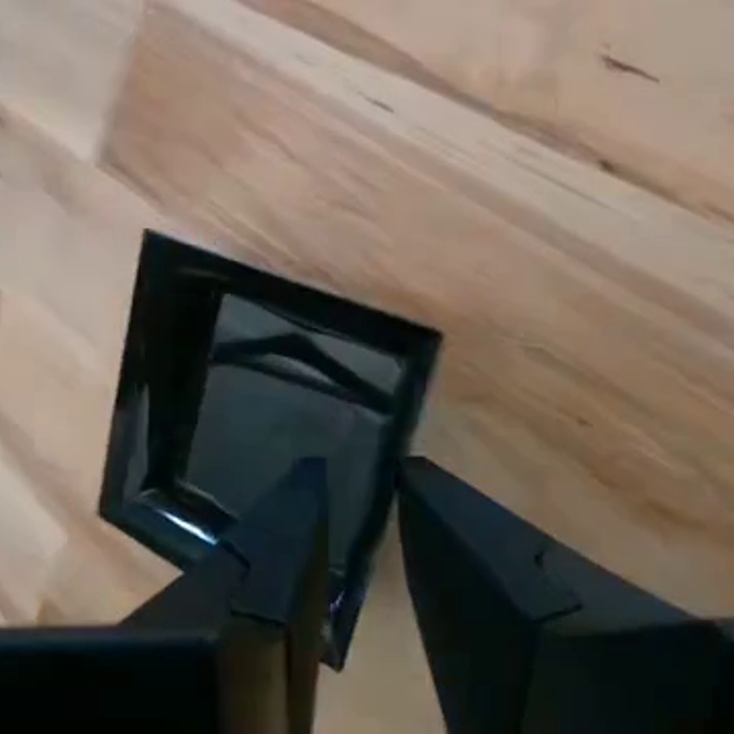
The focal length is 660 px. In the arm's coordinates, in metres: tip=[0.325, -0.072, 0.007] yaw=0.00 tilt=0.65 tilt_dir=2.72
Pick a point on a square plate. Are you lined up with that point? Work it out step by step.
Square plate: at (264, 459)
Spot straight below the gripper: (410, 462)
Gap right in the picture ≈ -0.028 m
Gap up in the picture ≈ -0.001 m
Picture right, in the arm's axes = (cos(yaw), sin(yaw)) = (cos(0.00), sin(0.00)) = (1.000, 0.000)
Picture up, in the arm's axes = (-sin(yaw), cos(yaw)) = (0.000, 1.000)
Move = gap right * picture right + gap up * picture up = -0.028 * (1.000, 0.000) + (-0.001) * (0.000, 1.000) = (-0.028, -0.001) m
Goal = tip + move = (0.325, -0.072) + (-0.028, -0.001) = (0.297, -0.073) m
Length of the move = sqrt((-0.028)^2 + (-0.001)^2) = 0.028 m
Lined up (within 0.02 m)? 0.028 >= 0.02, so no
